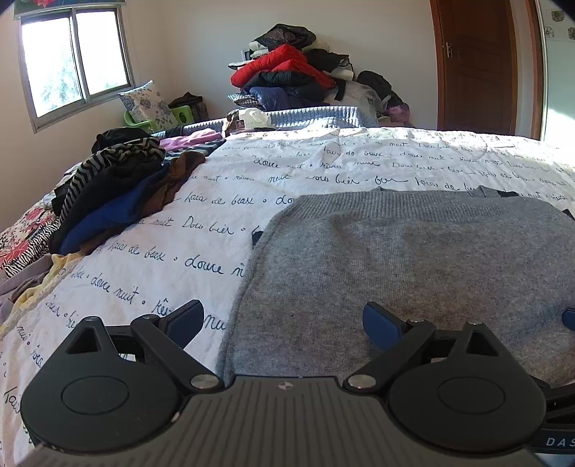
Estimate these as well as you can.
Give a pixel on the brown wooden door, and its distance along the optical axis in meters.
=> [478, 65], 1.52 m
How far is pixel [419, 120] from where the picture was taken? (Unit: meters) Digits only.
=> 2.06
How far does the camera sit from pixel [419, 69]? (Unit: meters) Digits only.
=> 1.79
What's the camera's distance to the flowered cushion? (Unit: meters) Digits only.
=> 1.81
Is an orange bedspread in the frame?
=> No
